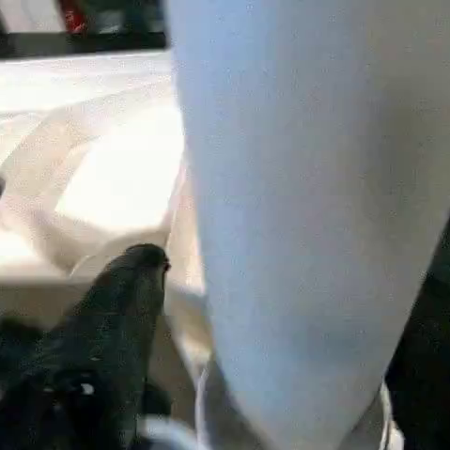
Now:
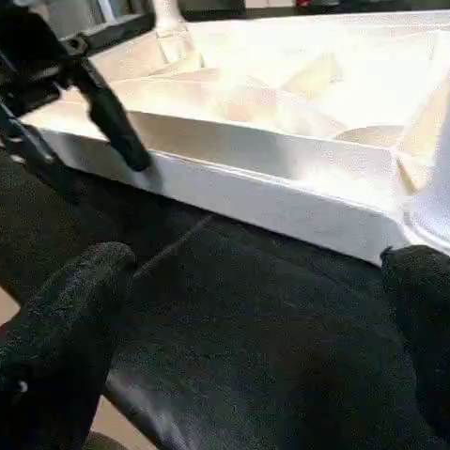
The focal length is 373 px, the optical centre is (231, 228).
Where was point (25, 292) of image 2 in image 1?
out of view
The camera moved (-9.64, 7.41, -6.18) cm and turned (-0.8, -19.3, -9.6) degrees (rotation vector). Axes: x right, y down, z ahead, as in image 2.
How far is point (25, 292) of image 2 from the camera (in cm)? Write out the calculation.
Same point in image 1: out of view, so can't triangulate
Depth ~ 26.0 cm
